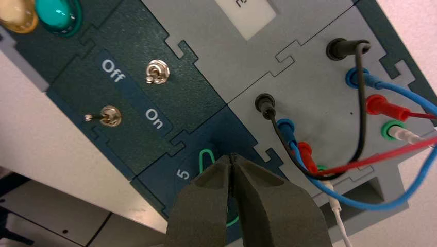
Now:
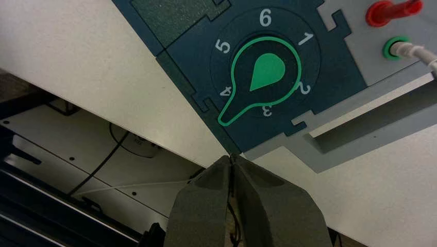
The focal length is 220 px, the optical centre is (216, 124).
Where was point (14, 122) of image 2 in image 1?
[9, 200]
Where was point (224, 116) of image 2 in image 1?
hidden
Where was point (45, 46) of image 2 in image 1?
[40, 146]
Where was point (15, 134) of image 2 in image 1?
[9, 212]
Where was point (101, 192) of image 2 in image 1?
out of view
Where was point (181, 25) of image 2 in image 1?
[148, 160]
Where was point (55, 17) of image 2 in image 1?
[49, 124]
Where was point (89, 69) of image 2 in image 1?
[79, 163]
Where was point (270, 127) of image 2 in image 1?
[231, 233]
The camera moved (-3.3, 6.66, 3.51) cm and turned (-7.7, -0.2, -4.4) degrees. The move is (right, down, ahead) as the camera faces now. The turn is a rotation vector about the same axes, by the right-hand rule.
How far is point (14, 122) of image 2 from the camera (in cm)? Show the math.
Same point in image 1: (9, 200)
Lens distortion: small
Corrected for the turn = (9, 200) rotated by (7.7, 0.2, 4.4) degrees = (13, 153)
Disparity in y = 153 - 122 = 31 px
Pixels from centre = 153 - 124 = 29 px
Depth = (focal length * move down - pixels from centre * move ahead) / disparity = (220 * 6.66 - 29 * 3.51) / 31 = (1465.2 - 101.79) / 31 = 1363.41 / 31 = 44.0 cm
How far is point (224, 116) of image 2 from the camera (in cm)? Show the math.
Same point in image 1: hidden, so can't triangulate
Depth by eye ≈ 16.6 cm
